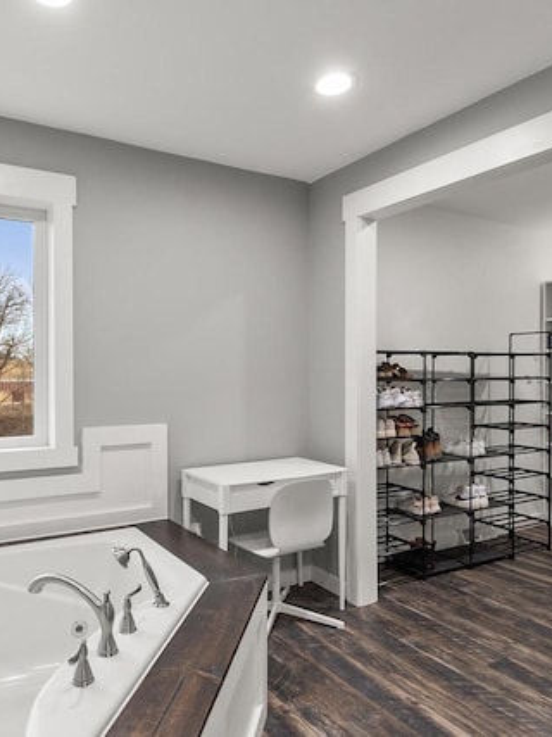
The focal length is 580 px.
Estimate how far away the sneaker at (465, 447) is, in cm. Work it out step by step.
Opposite edges: (444, 449), (485, 447)
Real size across the view ≈ 27.5 cm
Size in pixels = √((485 − 444)² + (449 − 447)²) = 41 px
Depth = focal length × real size ÷ size in pixels = 580 × 27.5 ÷ 41 = 389.0 cm
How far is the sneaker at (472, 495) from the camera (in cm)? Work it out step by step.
Opposite edges: (451, 499), (489, 499)
Real size across the view ≈ 24.9 cm
Size in pixels = 489 − 451 = 38 px
Depth = focal length × real size ÷ size in pixels = 580 × 24.9 ÷ 38 = 380.1 cm
